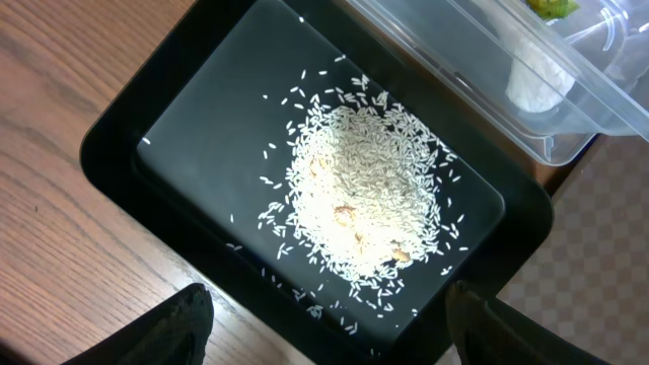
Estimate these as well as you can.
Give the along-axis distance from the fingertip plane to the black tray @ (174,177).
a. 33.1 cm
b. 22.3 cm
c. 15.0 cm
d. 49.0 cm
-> c. 15.0 cm
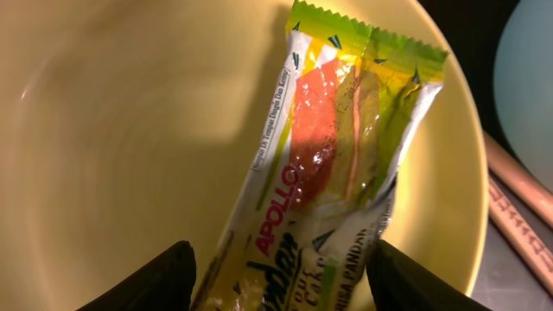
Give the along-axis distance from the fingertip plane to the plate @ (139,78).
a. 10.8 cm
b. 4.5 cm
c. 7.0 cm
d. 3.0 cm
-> b. 4.5 cm
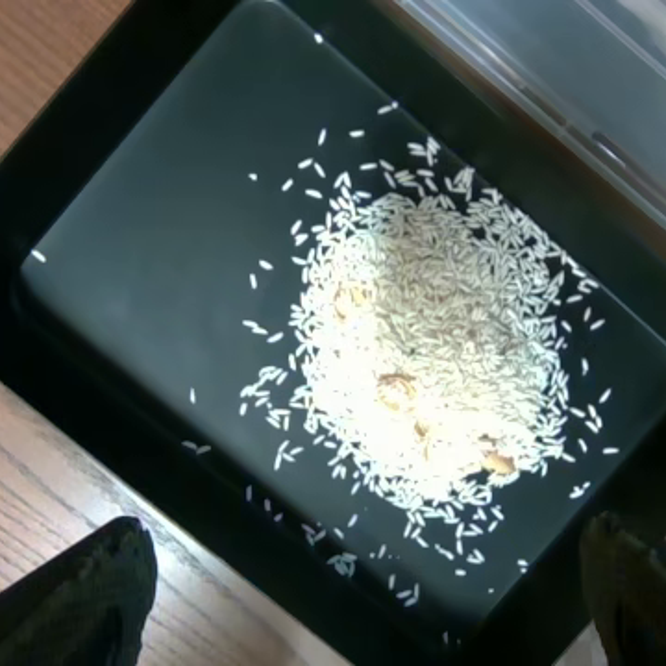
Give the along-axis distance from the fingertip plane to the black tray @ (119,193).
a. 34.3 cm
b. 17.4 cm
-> b. 17.4 cm
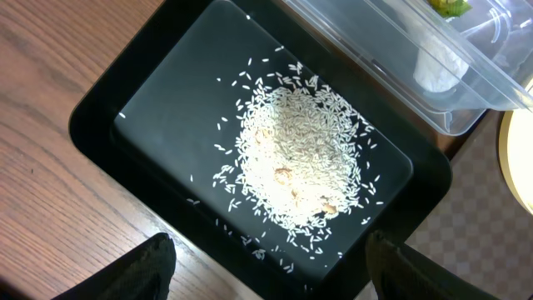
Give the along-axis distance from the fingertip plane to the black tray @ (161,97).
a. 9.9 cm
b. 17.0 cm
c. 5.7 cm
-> b. 17.0 cm
